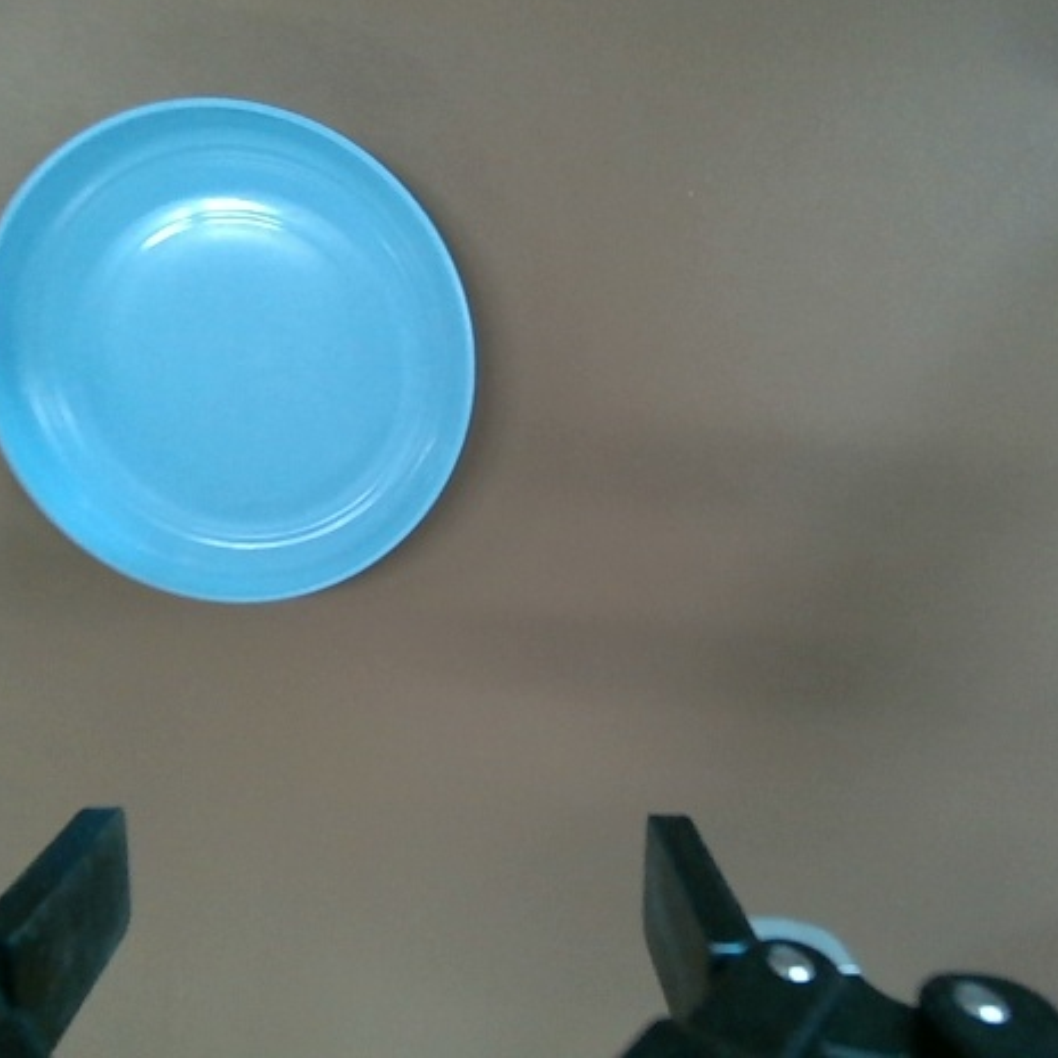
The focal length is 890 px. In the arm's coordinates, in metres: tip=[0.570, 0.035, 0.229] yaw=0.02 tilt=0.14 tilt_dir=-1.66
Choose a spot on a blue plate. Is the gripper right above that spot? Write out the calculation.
Blue plate: pixel (226, 327)
Spot straight below the gripper: (430, 514)
Offset right in the image ≈ -0.083 m
Offset up in the image ≈ 0.084 m
Image right, in the arm's axes = (cos(yaw), sin(yaw)) = (cos(0.02), sin(0.02)) = (1.000, 0.020)
Image up, in the arm's axes = (-sin(yaw), cos(yaw)) = (-0.020, 1.000)
Move = offset right × image right + offset up × image up = -0.083 × (1.000, 0.020) + 0.084 × (-0.020, 1.000) = (-0.085, 0.082) m
Goal = tip + move = (0.570, 0.035) + (-0.085, 0.082) = (0.485, 0.117) m
Length of the move = √((-0.085)² + 0.082²) = 0.118 m
Lined up (within 0.02 m)? 0.118 ≥ 0.02, so no
